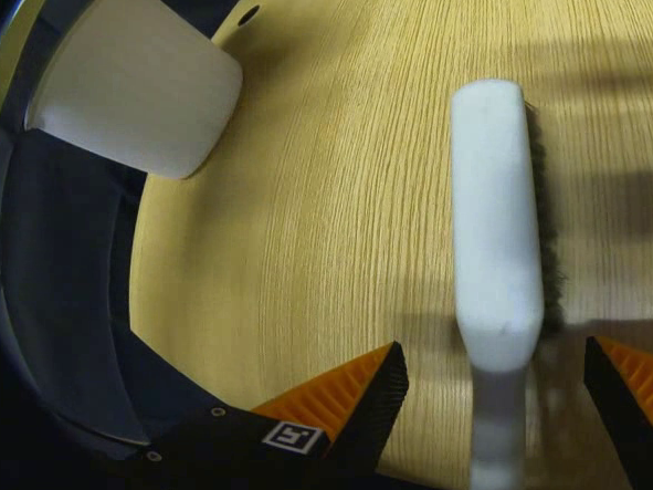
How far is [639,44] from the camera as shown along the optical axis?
0.097 m

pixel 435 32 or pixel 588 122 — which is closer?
pixel 588 122

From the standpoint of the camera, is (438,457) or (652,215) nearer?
(652,215)

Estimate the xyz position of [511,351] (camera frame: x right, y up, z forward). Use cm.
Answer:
(6.0, -4.5, 10.7)

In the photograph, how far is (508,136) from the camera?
0.113 m

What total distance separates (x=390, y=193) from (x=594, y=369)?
13.6 centimetres

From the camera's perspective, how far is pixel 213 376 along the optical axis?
28.6cm

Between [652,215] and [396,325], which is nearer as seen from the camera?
[652,215]

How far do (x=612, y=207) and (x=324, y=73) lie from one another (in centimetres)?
22.2

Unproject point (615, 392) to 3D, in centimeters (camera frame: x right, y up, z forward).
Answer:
(8.3, -6.0, 7.7)

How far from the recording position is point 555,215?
12.7 centimetres

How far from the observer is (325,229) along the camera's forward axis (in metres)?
0.207

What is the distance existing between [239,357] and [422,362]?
0.511 feet

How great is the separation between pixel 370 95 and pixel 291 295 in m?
0.149

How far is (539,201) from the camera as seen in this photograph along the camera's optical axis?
0.132 metres

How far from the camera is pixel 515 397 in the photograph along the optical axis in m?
0.107

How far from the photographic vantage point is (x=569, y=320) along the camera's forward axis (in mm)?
119
